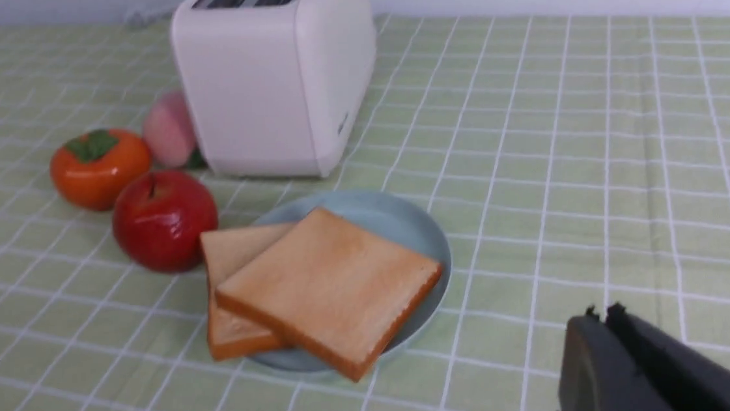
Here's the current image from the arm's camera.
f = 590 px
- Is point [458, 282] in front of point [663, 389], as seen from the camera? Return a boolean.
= False
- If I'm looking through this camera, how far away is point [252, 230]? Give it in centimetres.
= 47.5
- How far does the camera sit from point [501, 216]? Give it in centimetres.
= 49.9
